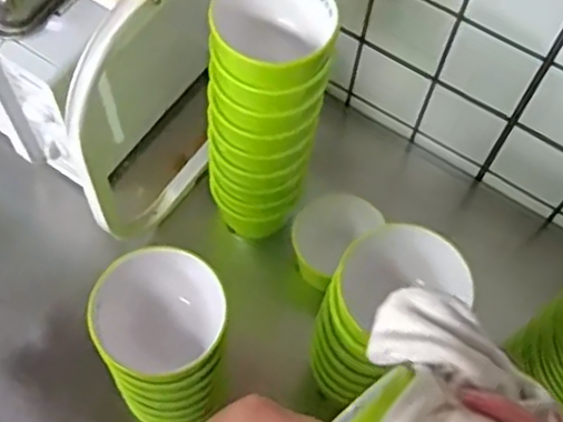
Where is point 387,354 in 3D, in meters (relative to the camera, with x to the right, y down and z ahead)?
(0.059, 0.082, 0.406)

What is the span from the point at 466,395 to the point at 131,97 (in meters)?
0.677

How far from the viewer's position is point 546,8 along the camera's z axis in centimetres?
74.0

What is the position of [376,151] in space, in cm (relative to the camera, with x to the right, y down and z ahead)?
(13.5, -8.4, 107.0)

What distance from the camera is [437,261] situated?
0.601m

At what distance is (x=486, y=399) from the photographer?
363 millimetres

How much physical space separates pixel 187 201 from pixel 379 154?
300 millimetres

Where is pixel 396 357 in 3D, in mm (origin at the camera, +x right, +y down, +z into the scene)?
(63, 82, 402)

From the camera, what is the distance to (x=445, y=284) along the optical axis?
59.7 cm

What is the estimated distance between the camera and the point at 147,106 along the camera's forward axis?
954 millimetres

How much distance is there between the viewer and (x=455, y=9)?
31.49 inches

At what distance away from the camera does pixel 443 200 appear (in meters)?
1.054

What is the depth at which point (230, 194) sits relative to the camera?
84.0 cm

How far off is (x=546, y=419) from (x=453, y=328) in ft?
0.217

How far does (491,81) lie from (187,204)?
397 millimetres

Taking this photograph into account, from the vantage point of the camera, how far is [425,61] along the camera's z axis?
0.885 meters

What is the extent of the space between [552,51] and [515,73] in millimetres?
58
